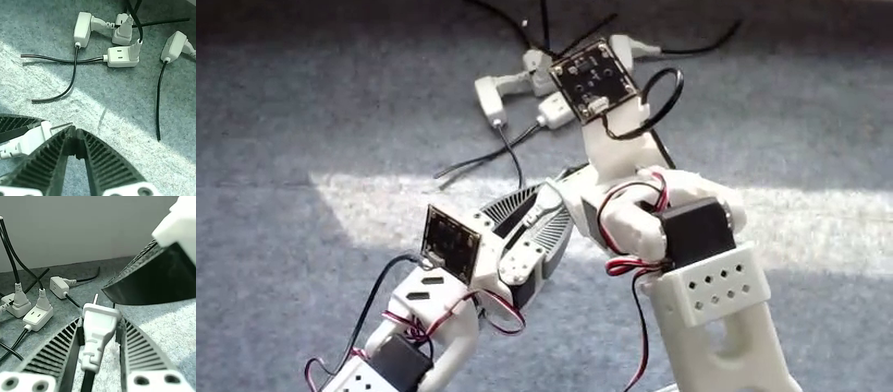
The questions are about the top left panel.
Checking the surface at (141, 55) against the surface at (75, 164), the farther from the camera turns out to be the surface at (141, 55).
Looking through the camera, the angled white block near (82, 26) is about 25 centimetres away.
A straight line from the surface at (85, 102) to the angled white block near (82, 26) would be 10 centimetres long.
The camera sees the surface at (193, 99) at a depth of 29 centimetres.
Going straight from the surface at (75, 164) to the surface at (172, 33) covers 25 centimetres.
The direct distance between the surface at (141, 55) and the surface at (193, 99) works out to 10 centimetres.
